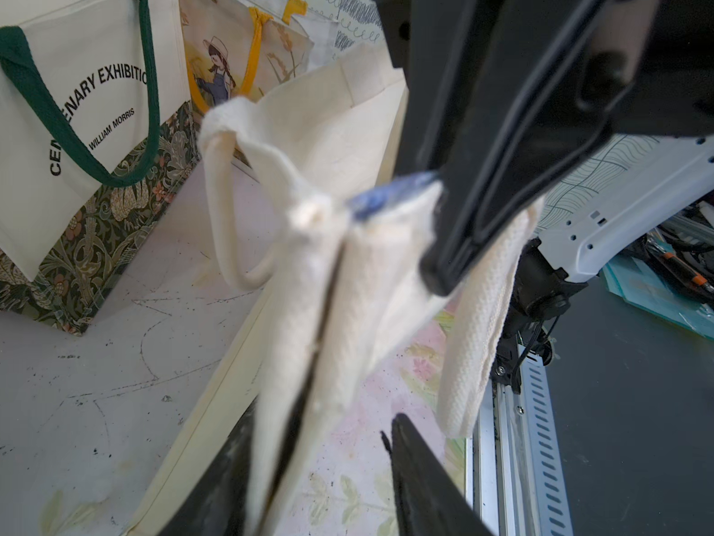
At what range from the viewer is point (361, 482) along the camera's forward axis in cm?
32.7

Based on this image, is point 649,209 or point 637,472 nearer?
point 649,209

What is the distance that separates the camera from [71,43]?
0.229 m

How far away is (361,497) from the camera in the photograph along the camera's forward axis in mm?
320

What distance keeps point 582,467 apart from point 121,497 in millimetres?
529

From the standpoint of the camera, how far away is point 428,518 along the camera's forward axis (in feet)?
0.226

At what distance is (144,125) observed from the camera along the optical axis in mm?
355

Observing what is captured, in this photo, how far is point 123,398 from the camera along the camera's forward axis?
0.286 meters

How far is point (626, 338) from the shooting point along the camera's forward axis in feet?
2.030

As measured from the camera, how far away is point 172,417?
0.964 feet

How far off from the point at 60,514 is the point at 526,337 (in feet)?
1.853

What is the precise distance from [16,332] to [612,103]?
0.473 meters

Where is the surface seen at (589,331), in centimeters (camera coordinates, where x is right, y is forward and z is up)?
(41.0, 59.6, -10.5)

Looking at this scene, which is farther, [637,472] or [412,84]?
[637,472]

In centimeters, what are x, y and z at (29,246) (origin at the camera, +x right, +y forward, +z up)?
(-27.2, 22.4, 1.6)

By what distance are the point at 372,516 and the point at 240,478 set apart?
30.6 centimetres

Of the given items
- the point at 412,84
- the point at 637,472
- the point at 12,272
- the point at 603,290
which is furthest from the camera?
the point at 603,290

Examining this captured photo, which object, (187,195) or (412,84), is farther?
(187,195)

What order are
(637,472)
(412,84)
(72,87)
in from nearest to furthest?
(412,84) < (72,87) < (637,472)

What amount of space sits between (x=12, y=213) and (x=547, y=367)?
662 mm

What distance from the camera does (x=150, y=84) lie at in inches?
12.64

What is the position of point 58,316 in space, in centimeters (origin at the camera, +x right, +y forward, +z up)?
(-29.3, 26.9, -4.4)

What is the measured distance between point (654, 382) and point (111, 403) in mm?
796
